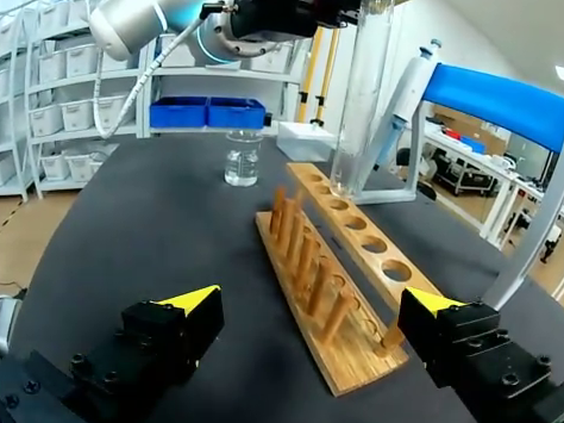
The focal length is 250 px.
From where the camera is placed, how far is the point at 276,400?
0.467 feet

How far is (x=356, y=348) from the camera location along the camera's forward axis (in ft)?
0.563

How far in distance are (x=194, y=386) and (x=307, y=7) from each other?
1.013 feet

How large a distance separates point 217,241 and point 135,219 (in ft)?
0.421

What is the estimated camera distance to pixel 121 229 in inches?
11.18

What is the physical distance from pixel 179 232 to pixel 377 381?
0.886 ft

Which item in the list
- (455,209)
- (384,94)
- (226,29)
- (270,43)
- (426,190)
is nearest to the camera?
(226,29)

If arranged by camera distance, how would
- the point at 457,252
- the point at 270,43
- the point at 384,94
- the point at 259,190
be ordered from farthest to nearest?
1. the point at 384,94
2. the point at 259,190
3. the point at 457,252
4. the point at 270,43

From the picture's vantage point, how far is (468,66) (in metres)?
2.540

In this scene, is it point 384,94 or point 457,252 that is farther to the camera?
point 384,94

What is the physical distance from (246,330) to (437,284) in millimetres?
229

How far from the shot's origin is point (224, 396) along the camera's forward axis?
141mm

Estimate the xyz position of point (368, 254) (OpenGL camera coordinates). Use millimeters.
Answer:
(60, -30, -167)

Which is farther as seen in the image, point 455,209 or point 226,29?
point 455,209

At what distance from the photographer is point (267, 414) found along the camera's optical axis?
13.3 centimetres

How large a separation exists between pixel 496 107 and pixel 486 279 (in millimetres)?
237

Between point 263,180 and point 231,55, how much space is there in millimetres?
243

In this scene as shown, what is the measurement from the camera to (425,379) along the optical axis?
15.1 centimetres

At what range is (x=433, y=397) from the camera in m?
0.135

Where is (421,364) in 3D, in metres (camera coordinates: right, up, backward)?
(0.118, -0.138, -0.166)

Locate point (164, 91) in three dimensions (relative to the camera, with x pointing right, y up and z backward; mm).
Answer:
(-1097, 1060, -1915)

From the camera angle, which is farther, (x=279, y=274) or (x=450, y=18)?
(x=450, y=18)

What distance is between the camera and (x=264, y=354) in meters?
0.177
